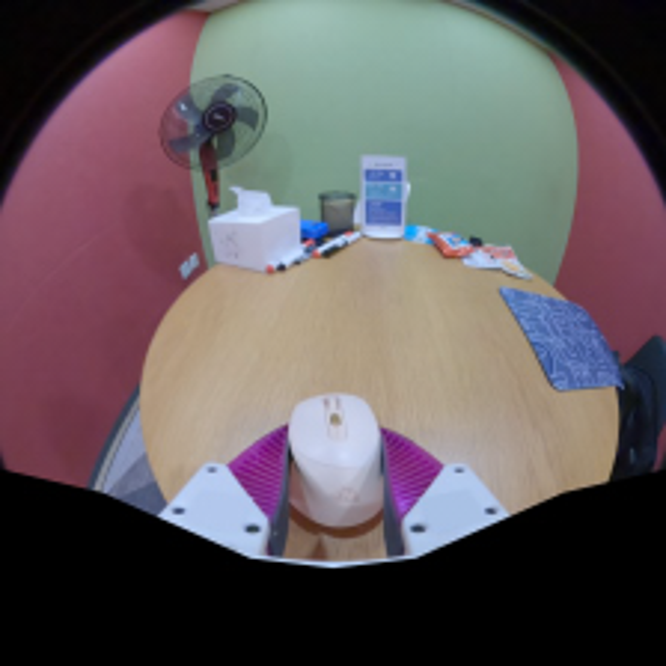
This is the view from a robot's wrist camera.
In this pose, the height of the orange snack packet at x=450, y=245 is 1.3 inches.
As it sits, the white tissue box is 3.7 inches tall.
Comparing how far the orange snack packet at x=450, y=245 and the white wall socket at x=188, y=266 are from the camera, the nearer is the orange snack packet.
